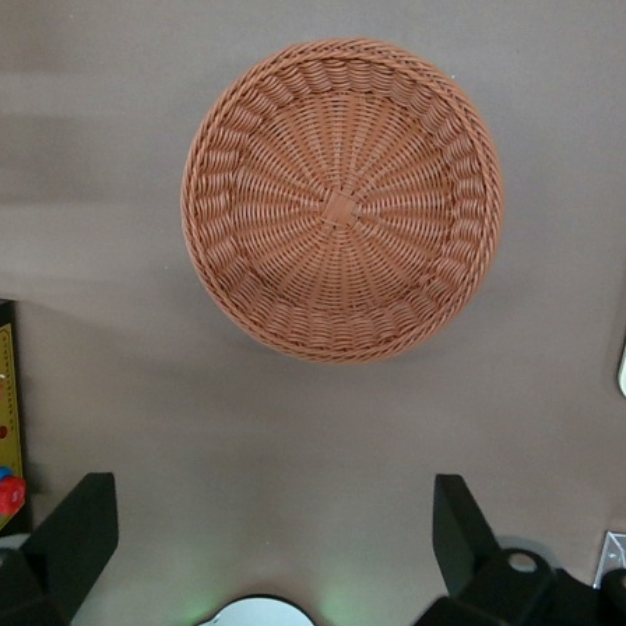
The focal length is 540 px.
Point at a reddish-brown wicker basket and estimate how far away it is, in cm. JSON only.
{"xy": [341, 183], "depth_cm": 52.7}
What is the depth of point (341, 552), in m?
0.661
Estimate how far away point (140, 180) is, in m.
0.551
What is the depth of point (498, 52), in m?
0.500
